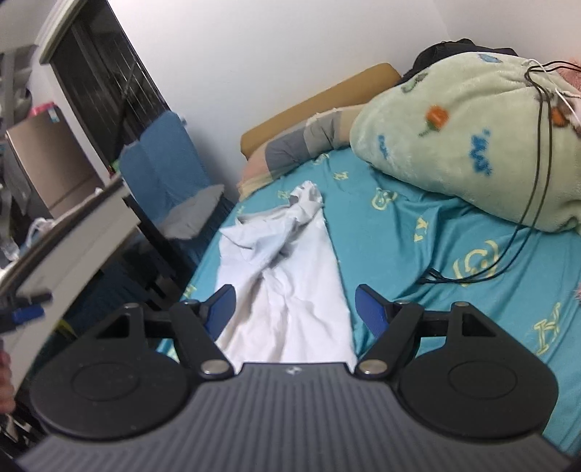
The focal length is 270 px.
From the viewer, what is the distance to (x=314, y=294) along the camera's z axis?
38.7cm

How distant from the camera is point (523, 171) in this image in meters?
0.240

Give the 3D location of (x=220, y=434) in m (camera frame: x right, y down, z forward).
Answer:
(-0.014, 0.038, 0.037)

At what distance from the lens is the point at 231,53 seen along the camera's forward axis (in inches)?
45.31

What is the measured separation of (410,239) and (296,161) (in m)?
0.613

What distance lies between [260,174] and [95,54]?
1.754m

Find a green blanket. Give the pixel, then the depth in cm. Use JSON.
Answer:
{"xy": [472, 138], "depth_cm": 30.3}

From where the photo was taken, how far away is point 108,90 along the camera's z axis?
1.411 meters

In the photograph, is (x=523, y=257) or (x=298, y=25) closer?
(x=523, y=257)

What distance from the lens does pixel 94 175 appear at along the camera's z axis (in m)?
1.722

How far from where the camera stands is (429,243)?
1.174 ft

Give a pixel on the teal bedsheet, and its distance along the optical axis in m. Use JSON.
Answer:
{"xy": [429, 254], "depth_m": 0.349}

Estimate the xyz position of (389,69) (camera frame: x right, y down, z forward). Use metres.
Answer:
(0.433, -0.717, 1.041)

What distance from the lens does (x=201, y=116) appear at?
136.8 cm

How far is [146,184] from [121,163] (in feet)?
0.966

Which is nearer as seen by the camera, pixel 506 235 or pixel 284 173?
pixel 506 235

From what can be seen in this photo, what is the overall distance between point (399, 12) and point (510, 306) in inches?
51.77

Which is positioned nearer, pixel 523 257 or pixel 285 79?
pixel 523 257

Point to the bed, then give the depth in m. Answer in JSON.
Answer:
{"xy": [418, 232], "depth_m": 0.388}

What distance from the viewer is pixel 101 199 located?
0.789 metres
